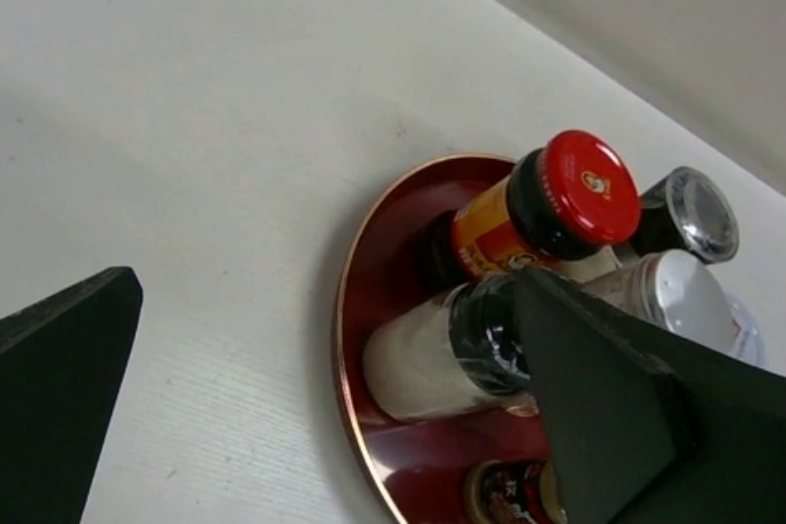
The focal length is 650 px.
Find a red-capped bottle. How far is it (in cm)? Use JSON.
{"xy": [568, 200], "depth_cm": 32.6}
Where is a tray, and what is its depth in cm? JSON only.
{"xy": [414, 465], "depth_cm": 37.6}
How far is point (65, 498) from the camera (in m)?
0.112
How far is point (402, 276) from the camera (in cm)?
42.7
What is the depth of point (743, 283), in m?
0.620
